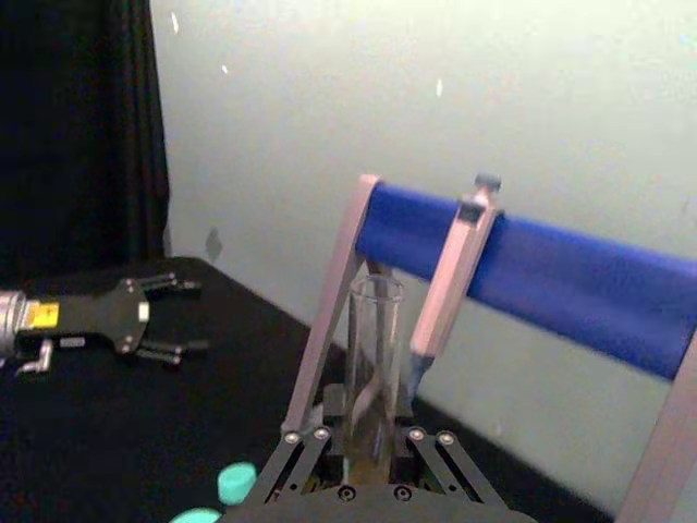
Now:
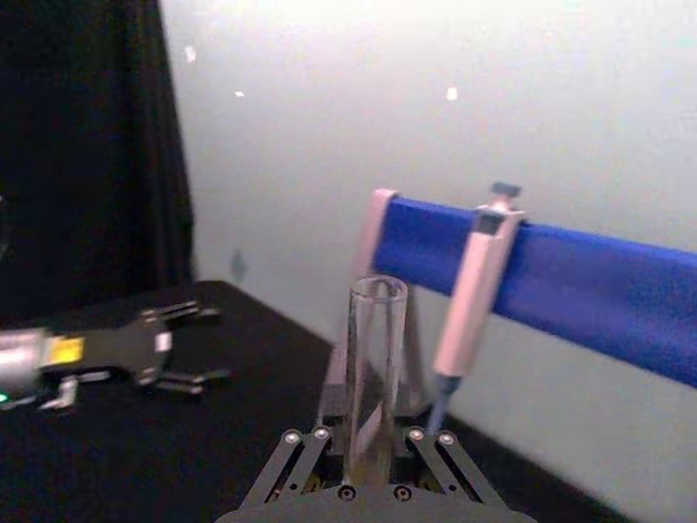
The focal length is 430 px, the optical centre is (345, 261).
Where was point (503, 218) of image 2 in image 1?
[483, 209]
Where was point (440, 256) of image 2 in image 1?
[421, 243]
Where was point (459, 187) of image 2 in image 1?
[440, 178]
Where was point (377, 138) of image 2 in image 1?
[364, 125]
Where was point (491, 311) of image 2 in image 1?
[466, 295]
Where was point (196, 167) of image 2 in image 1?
[176, 140]
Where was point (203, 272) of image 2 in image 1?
[176, 248]
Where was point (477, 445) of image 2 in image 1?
[443, 421]
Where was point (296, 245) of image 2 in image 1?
[277, 225]
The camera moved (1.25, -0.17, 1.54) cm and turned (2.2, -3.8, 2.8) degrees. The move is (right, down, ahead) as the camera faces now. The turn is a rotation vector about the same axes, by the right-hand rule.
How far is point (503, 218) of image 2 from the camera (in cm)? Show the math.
In image 1: (483, 209)
Lens distortion: small
With the camera's turn undone = (483, 209) rotated by (-2.2, 3.8, -2.8) degrees = (512, 217)
Shift in x = 512 - 503 = 9 px, too small to triangulate
Depth by eye ~ 27.7 cm
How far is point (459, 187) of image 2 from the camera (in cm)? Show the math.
In image 1: (440, 178)
Lens distortion: small
With the camera's turn undone = (440, 178) rotated by (-2.2, 3.8, -2.8) degrees = (466, 188)
Shift in x = 466 - 459 = 7 px, too small to triangulate
Depth by eye ~ 45.3 cm
